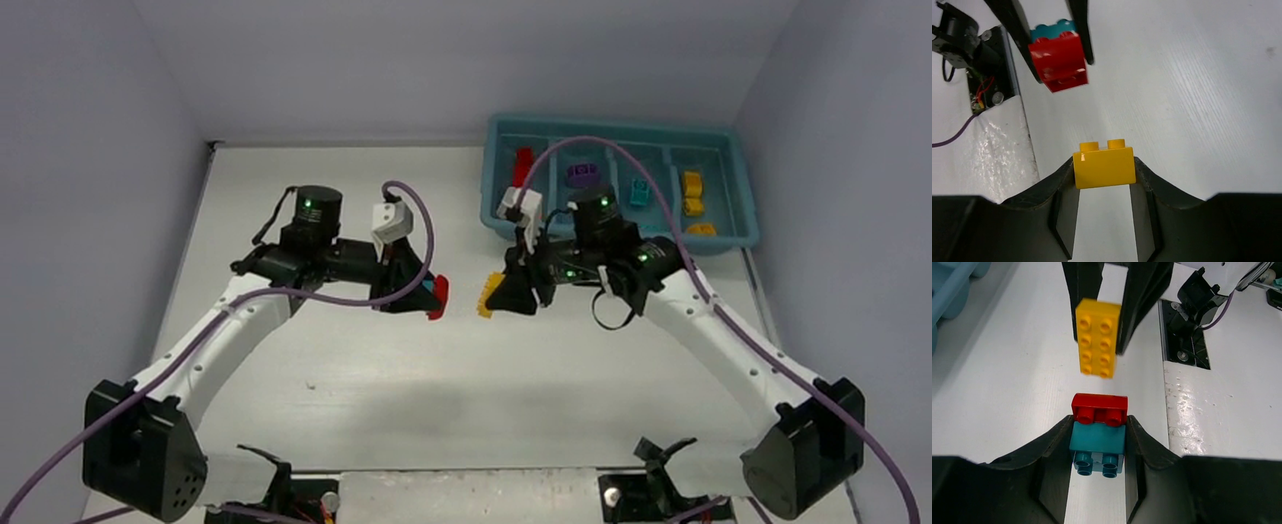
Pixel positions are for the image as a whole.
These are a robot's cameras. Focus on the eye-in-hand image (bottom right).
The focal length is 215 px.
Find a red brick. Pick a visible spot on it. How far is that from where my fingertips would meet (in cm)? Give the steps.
Where the fingertips would meet: at (1096, 420), depth ≈ 14.9 cm
Red brick: at (1099, 409), depth ≈ 11.9 cm
Ahead = object depth - fingertip depth = 11.9 - 14.9 = -3.0 cm
Right of the fingertips ≈ 0.3 cm
Down from the fingertips ≈ -1.0 cm
Distance = √(ahead² + right² + down²) = √((-3.0)² + 0.3² + (-1.0)²) = 3.2 cm
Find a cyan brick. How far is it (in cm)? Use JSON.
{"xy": [1098, 445], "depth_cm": 11.7}
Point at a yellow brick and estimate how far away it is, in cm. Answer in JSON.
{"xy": [1099, 337], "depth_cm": 16.6}
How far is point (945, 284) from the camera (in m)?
0.318
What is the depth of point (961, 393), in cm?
34.5
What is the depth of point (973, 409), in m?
0.340
